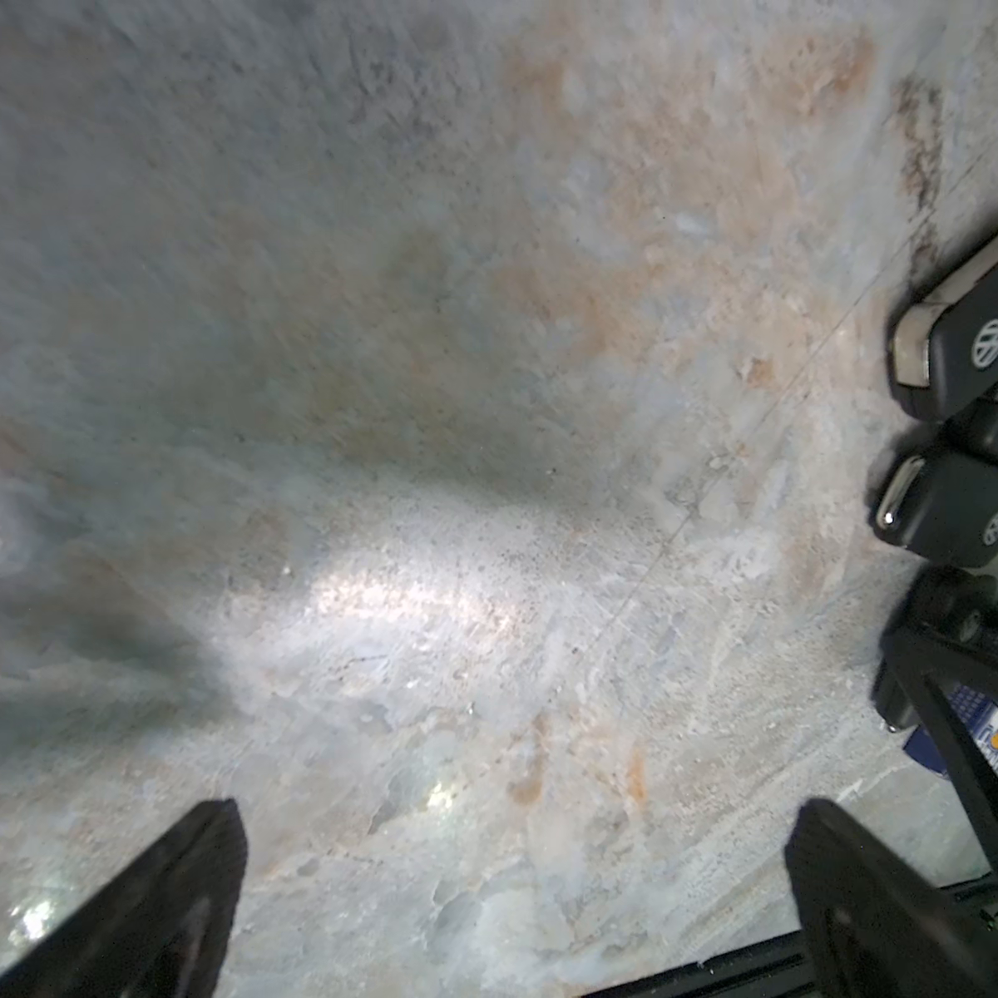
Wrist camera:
### Under 35 cm from my fingertips to the small black chrome-rimmed car key located at (995,306)? Answer in JSON.
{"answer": true}

